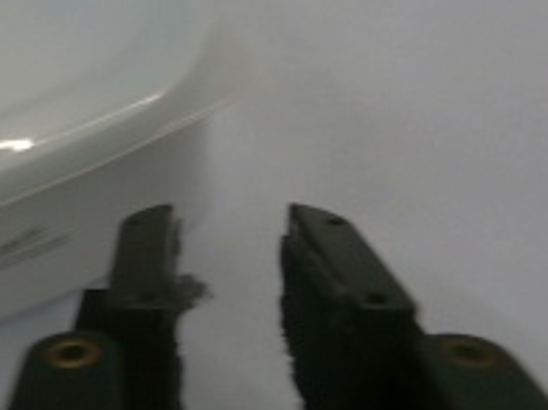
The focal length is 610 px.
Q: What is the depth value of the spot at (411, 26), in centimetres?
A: 21.0
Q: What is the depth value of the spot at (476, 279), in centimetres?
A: 16.8
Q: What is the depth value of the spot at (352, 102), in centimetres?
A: 19.4
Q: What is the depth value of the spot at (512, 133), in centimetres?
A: 19.2
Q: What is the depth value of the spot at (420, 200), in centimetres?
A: 17.8
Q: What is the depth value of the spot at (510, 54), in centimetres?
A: 20.7
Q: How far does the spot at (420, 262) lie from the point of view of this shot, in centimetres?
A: 16.9
